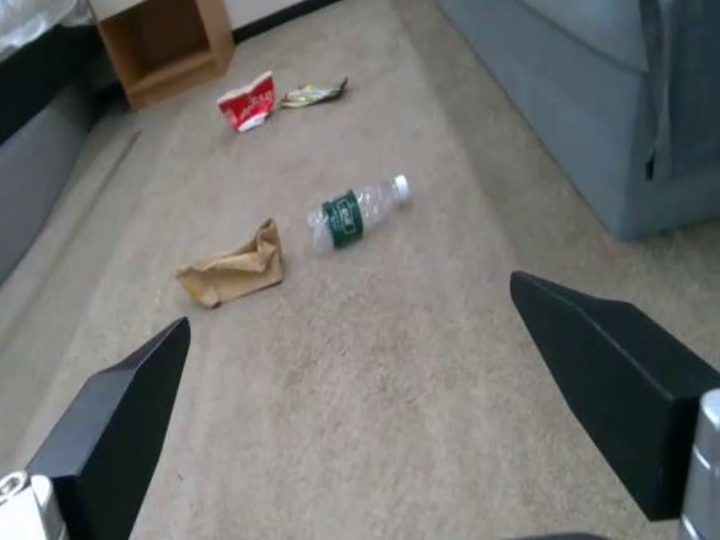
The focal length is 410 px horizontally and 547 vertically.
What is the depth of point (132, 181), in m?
1.126
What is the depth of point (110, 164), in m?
1.268
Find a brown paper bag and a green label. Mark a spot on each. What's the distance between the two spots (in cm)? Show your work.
Brown paper bag: at (214, 280), depth ≈ 66.3 cm
Green label: at (343, 214), depth ≈ 64.3 cm
Offset in the image plane ≈ 22.4 cm
Depth offset = 66.3 - 64.3 = 2.0 cm
Distance = sqrt(offset in the image plane^2 + depth offset^2) = sqrt(22.4^2 + 2.0^2) = 22.5 cm
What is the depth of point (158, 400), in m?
0.105
